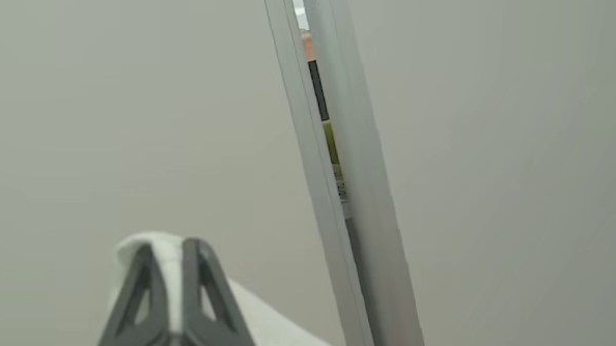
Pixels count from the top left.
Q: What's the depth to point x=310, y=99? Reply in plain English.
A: The depth of point x=310, y=99 is 19.9 in.
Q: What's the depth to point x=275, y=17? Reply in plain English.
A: The depth of point x=275, y=17 is 19.8 in.
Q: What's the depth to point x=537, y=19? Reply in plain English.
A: The depth of point x=537, y=19 is 24.1 in.
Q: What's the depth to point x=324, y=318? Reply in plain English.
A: The depth of point x=324, y=318 is 18.3 in.
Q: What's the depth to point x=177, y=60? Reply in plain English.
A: The depth of point x=177, y=60 is 17.8 in.
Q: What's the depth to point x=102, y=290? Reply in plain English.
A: The depth of point x=102, y=290 is 15.5 in.
